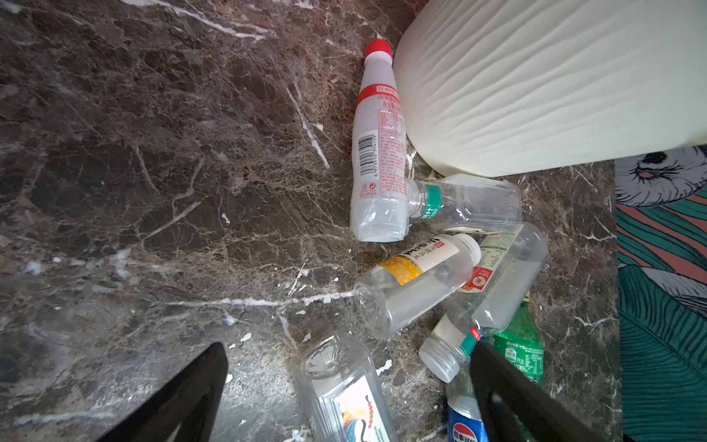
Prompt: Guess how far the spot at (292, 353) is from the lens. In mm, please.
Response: 227

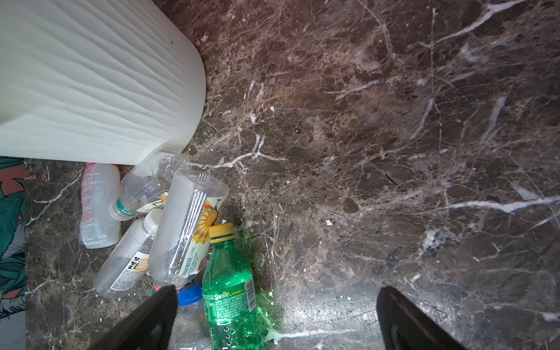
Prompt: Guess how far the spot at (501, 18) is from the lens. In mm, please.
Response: 200

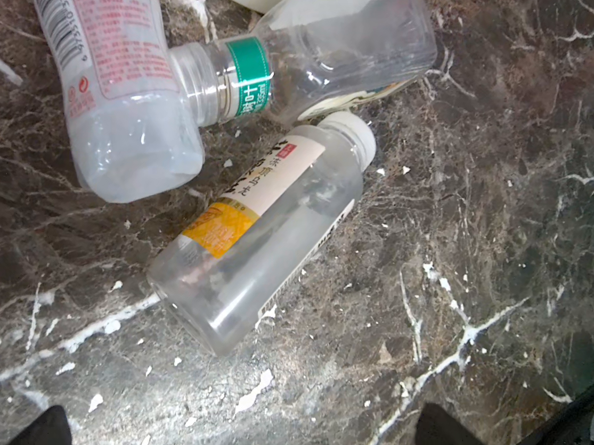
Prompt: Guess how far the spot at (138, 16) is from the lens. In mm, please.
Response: 142

